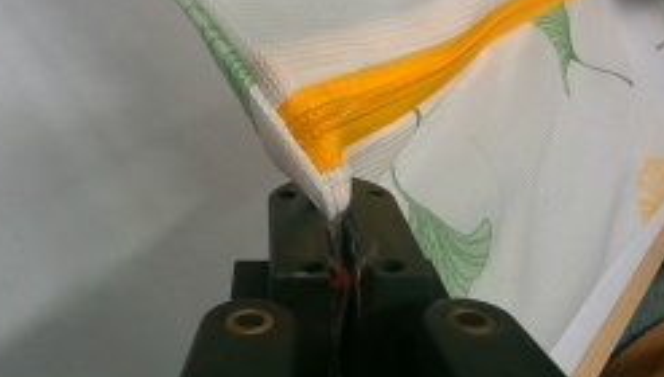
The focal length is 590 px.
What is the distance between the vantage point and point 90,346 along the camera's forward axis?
12.2 cm

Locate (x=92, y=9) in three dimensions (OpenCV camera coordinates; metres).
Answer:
(-0.067, -0.050, 0.158)

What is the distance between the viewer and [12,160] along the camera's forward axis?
12.9 centimetres

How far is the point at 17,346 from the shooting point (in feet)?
0.375

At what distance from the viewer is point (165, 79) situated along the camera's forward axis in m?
0.161

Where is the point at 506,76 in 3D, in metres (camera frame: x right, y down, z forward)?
(0.069, -0.044, 0.243)

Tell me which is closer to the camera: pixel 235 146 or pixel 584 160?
pixel 235 146

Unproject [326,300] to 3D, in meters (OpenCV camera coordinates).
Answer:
(-0.001, 0.016, 0.081)

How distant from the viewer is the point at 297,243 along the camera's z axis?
90 mm

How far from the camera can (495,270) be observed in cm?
20.8

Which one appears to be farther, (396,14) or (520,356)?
(396,14)

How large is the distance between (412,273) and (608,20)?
28.1 centimetres

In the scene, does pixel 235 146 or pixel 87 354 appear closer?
pixel 87 354

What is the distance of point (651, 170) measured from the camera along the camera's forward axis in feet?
0.929

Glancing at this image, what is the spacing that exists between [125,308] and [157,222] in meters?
0.023

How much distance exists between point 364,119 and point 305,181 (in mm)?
79

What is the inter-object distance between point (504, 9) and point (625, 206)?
0.322 feet

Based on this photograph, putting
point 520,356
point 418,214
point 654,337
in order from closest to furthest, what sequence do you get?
point 520,356 → point 418,214 → point 654,337

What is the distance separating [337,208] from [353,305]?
0.074ft

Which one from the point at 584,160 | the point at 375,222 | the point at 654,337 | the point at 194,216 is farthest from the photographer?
the point at 654,337

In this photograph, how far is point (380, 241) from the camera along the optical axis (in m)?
0.091

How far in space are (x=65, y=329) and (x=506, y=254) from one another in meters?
0.152

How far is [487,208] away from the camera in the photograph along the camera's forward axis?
0.701 feet
